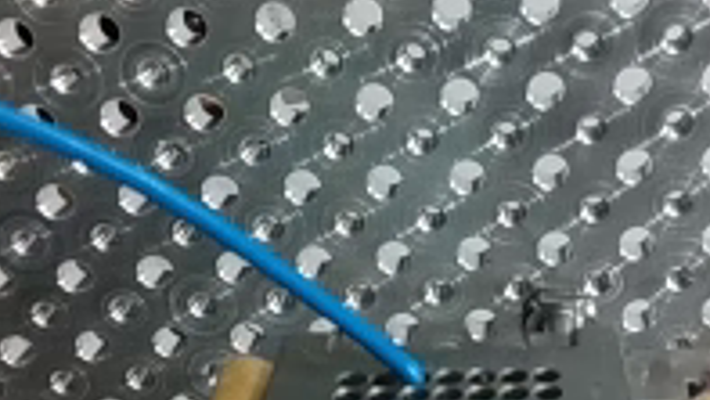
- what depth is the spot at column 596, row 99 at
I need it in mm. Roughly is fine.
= 248
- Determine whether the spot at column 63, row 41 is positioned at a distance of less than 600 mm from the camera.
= Yes
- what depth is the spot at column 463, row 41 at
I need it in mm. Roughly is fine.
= 247
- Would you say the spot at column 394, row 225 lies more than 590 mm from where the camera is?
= No
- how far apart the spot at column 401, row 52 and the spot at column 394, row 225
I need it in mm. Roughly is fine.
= 43
